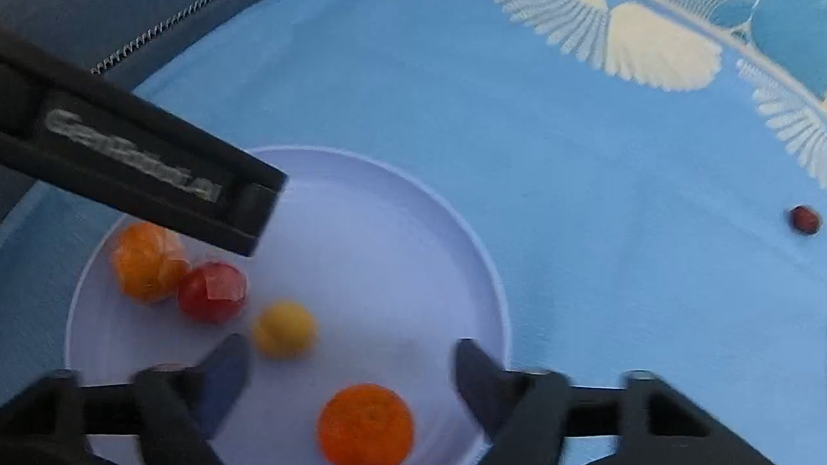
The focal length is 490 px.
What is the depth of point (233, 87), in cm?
32.5
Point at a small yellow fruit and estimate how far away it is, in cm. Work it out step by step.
Location: (285, 328)
Opposite edges: (271, 305), (296, 355)
Size in the image = √((296 − 271)² + (355 − 305)²) = 56 px
Physical size ≈ 2.5 cm
Depth = focal length × physical size / size in the image = 490 × 2.5 / 56 = 21.9 cm
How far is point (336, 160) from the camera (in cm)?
25.8
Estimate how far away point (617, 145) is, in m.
0.30
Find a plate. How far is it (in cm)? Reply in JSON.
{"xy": [394, 276], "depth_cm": 23.5}
